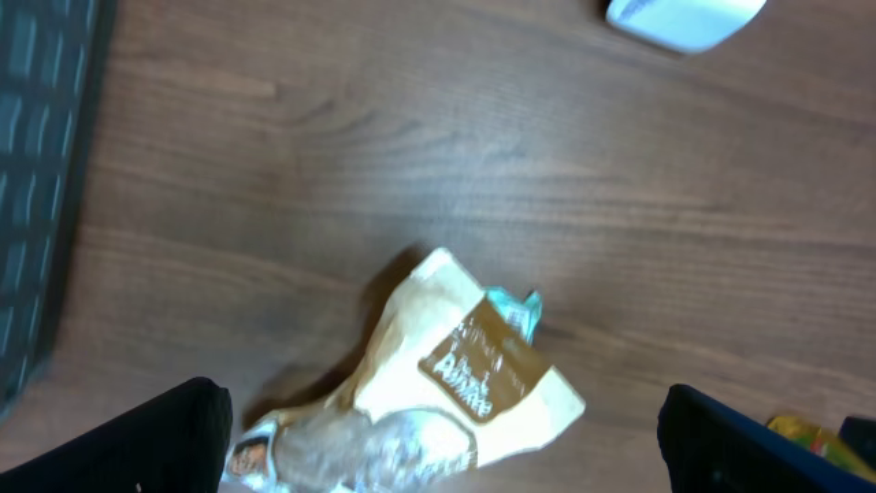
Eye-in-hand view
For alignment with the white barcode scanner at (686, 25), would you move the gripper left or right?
right
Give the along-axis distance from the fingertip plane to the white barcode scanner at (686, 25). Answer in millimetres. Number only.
282
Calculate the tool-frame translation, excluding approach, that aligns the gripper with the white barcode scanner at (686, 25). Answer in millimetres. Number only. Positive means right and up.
[176, 76]
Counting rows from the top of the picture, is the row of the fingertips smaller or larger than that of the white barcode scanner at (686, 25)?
larger
